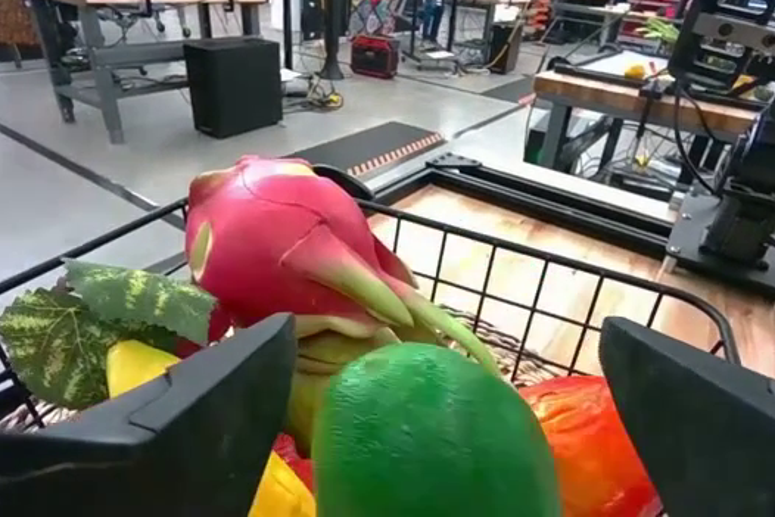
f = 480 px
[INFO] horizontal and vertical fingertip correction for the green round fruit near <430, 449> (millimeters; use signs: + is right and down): -7, 7
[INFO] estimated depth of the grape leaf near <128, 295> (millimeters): 166
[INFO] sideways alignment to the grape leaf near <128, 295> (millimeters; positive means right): -111
